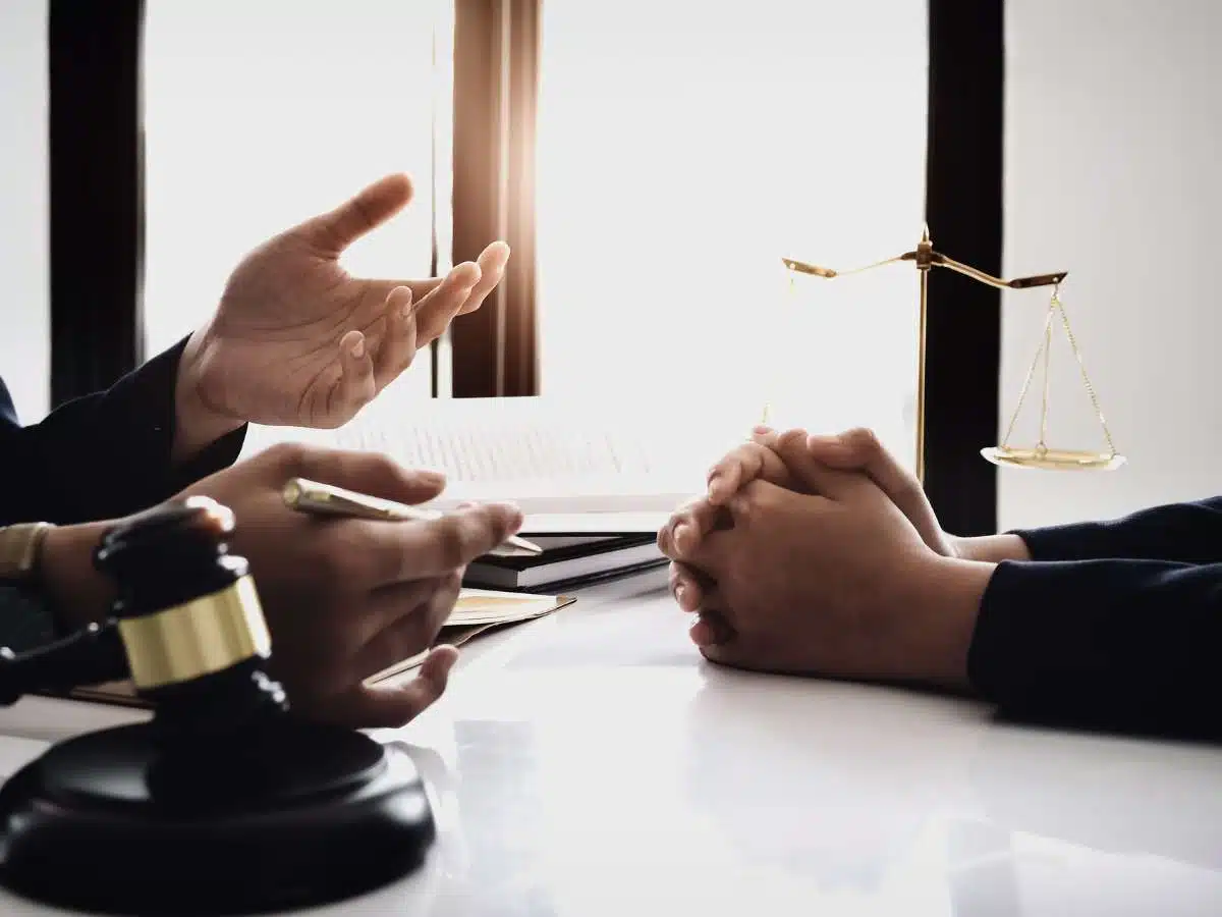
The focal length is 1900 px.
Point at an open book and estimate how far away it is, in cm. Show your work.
Location: (544, 456)
Edges: (246, 434), (738, 441)
Apparent span = √((738 - 246)² + (441 - 434)²) = 492 px
Physical span ≈ 37.9 cm
Distance from the camera = focal length · physical span / apparent span = 1900 · 37.9 / 492 = 146.4 cm
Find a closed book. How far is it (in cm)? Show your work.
Location: (566, 560)
Edges: (463, 580), (659, 548)
Apparent span = √((659 - 463)² + (580 - 548)²) = 199 px
Physical span ≈ 13.2 cm
Distance from the camera = focal length · physical span / apparent span = 1900 · 13.2 / 199 = 126.0 cm
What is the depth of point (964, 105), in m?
2.038
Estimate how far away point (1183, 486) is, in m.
1.967
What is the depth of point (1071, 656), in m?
0.930
